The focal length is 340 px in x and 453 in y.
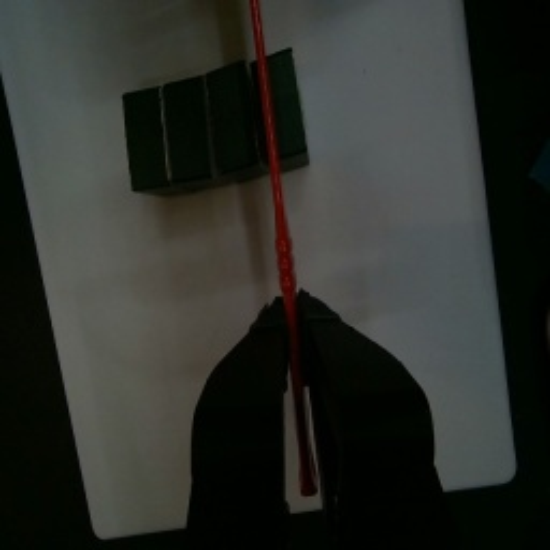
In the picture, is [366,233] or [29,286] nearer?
[366,233]

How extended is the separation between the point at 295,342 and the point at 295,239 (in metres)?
0.09

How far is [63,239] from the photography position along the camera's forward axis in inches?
8.63

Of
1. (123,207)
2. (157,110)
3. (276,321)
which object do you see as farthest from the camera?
(123,207)

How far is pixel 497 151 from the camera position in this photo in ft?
0.59

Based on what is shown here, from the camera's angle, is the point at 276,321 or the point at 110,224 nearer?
the point at 276,321

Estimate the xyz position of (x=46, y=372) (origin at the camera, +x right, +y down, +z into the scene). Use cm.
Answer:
(-15.9, 5.0, 22.9)

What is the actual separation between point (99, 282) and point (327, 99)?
0.546 feet

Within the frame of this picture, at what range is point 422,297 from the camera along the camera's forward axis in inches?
7.54

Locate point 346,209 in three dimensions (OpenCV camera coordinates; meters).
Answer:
(0.040, -0.028, 0.193)

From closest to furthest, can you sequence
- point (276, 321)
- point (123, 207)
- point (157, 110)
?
point (276, 321)
point (157, 110)
point (123, 207)

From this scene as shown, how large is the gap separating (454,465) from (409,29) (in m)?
0.19

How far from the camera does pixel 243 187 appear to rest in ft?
0.66

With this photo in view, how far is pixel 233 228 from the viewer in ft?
0.67

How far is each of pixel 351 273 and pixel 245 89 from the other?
0.311 feet

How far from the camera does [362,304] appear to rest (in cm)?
19.6

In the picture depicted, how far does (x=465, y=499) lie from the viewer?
0.648 ft

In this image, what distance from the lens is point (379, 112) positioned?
0.19 meters

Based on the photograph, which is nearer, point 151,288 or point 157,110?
point 157,110

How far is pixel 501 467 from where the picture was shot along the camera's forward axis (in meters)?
0.19

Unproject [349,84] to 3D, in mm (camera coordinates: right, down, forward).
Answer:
(40, -80, 187)

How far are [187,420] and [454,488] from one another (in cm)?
16.6

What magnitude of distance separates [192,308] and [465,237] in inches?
6.41
